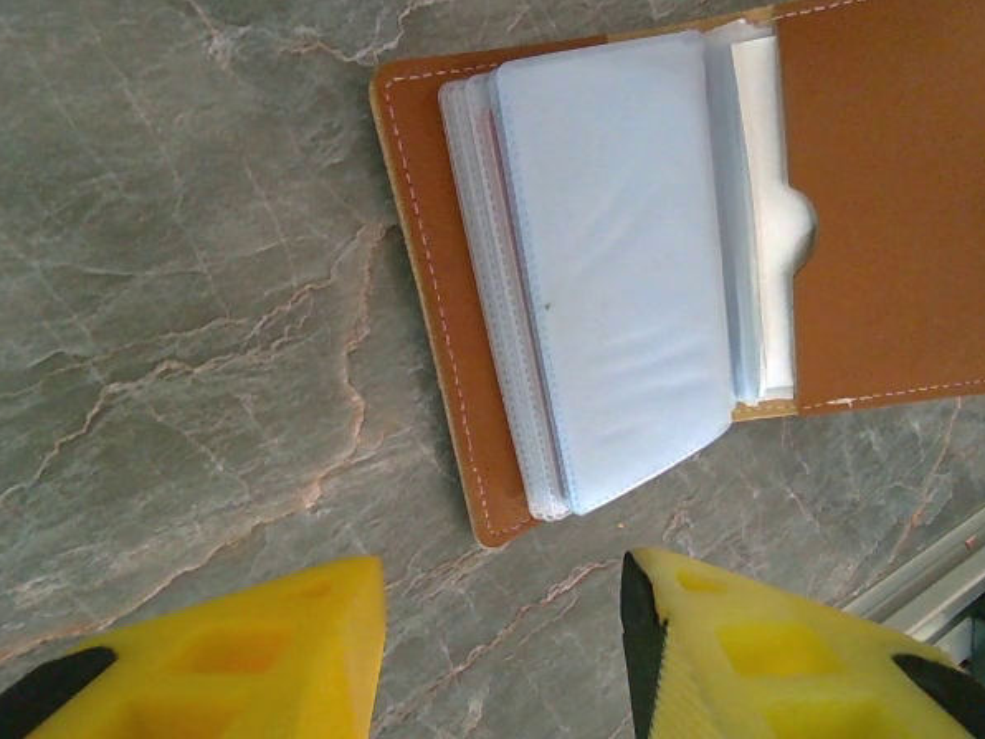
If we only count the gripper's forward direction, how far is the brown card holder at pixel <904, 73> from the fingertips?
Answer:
9.3 cm
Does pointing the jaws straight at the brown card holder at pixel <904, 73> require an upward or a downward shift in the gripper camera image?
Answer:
up
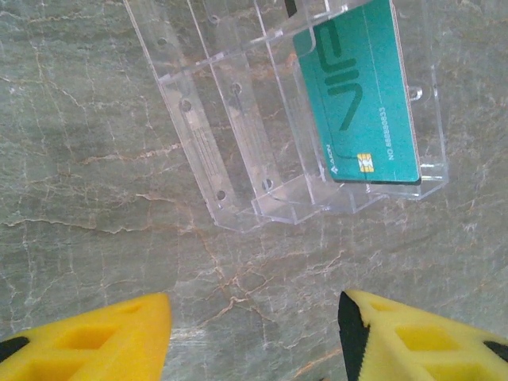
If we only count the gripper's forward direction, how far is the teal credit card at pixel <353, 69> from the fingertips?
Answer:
9.5 cm
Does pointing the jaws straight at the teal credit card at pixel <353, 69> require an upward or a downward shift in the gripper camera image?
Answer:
up
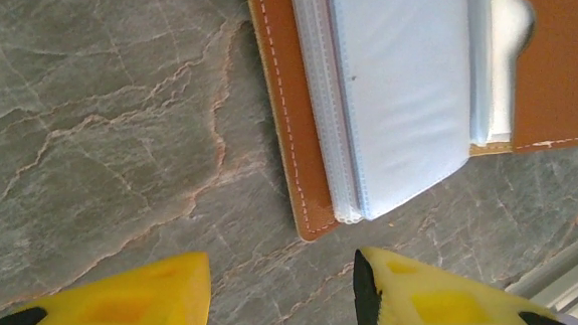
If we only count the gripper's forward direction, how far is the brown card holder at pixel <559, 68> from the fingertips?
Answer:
7.1 cm
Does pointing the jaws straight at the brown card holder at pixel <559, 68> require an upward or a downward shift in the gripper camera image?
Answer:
up
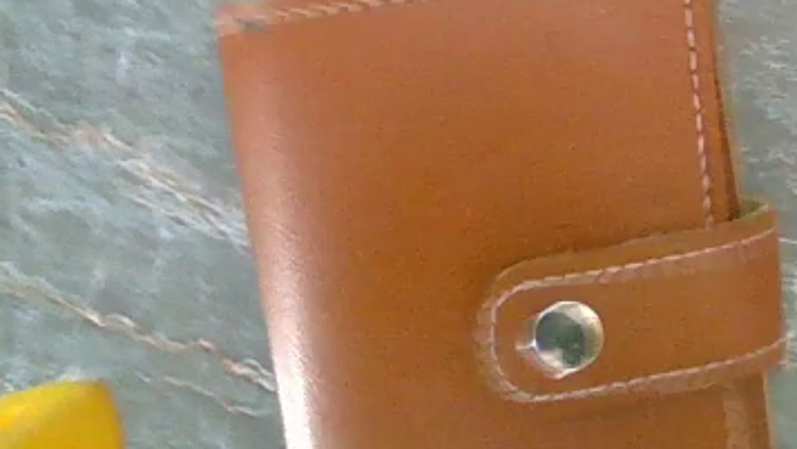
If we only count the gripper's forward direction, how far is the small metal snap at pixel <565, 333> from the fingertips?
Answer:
2.4 cm
